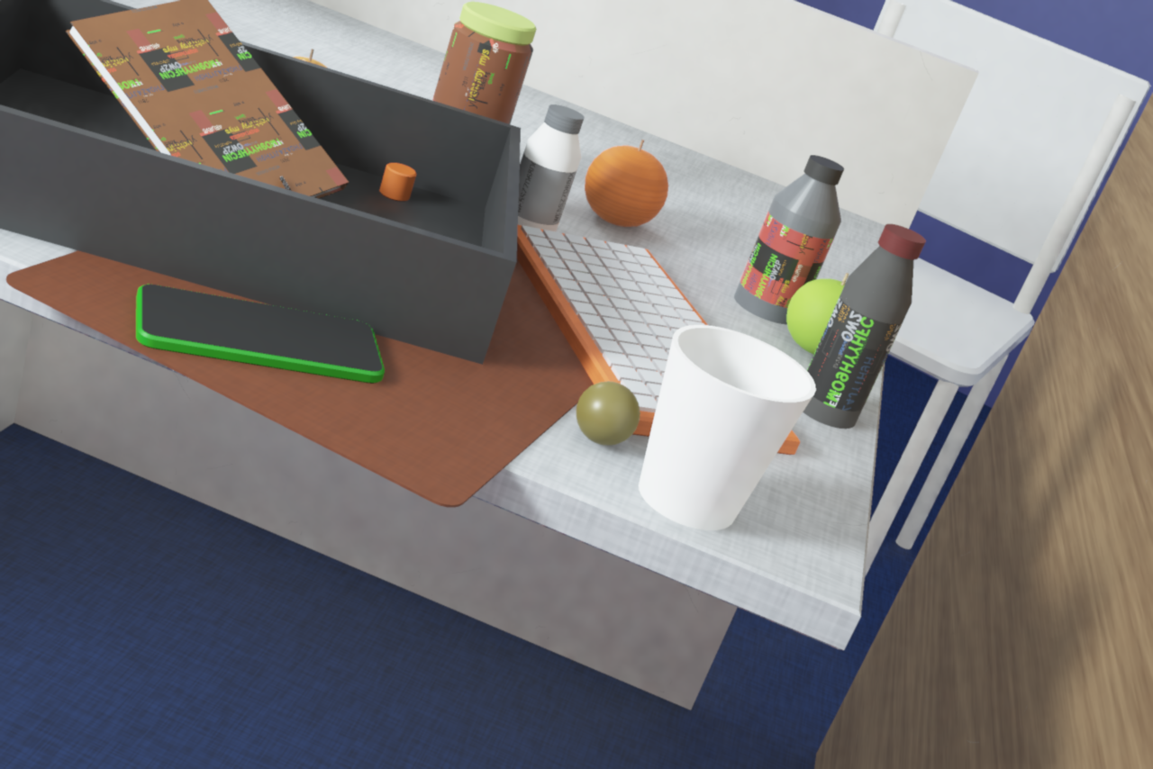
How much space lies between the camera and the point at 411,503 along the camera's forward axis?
6.046 feet

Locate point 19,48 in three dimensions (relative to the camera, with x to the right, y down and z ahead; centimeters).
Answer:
(-43.3, -26.1, 111.7)

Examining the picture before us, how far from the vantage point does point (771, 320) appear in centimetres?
118.9

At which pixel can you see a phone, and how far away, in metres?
[257, 334], 0.856 metres

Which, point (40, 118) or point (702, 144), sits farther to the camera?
point (702, 144)

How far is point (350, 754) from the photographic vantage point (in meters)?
1.587

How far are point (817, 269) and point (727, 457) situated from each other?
0.410 metres

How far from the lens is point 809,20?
1.517m

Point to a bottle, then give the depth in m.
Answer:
[549, 168], 1.152 m

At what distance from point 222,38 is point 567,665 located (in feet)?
3.403

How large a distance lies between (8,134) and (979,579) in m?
0.952

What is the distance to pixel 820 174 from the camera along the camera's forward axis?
1.150m

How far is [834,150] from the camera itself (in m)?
1.560

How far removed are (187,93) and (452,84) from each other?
0.911 ft

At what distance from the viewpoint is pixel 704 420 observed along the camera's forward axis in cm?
80.2

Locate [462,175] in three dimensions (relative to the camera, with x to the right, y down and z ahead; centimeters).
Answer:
(-9.4, -17.2, 118.3)

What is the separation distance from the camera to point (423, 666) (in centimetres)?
176.2

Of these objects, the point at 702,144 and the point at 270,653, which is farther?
the point at 270,653

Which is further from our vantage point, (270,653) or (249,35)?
(270,653)
